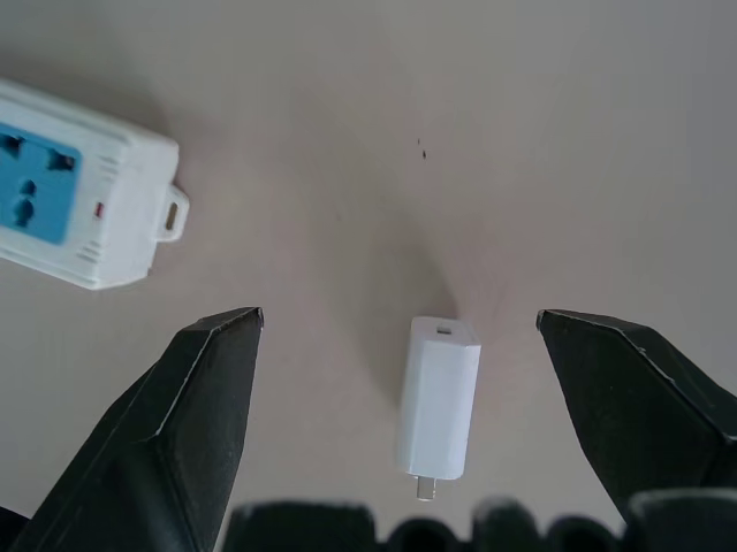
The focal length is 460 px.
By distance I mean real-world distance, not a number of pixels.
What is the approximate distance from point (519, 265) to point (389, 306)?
0.052 m

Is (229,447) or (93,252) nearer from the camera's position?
(229,447)

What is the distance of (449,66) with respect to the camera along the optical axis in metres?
0.166

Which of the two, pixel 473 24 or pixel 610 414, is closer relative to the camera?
pixel 610 414

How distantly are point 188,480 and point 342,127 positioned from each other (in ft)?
0.461

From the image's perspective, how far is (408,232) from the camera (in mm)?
176

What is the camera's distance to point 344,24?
0.550ft

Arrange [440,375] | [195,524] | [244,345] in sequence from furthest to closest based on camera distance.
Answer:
1. [440,375]
2. [244,345]
3. [195,524]

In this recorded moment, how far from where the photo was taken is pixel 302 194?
17.9 centimetres

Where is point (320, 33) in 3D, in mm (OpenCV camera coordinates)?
(-16, -91, 169)

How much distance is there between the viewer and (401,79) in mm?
168

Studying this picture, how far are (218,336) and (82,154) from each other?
11.4 cm

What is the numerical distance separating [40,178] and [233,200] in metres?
0.065

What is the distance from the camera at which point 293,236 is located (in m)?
0.182

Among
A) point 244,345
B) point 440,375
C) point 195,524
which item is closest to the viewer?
point 195,524

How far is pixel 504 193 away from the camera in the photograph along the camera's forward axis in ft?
0.558

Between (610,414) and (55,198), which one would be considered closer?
(610,414)

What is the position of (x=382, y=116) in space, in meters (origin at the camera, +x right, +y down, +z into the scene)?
(0.008, -0.060, 0.171)

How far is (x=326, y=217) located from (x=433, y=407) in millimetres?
82

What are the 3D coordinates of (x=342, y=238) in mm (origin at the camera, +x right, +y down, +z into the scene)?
(-8, -14, 179)

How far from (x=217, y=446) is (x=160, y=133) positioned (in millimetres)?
150

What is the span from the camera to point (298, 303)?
18.5 centimetres

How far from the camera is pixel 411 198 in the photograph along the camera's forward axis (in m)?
0.174
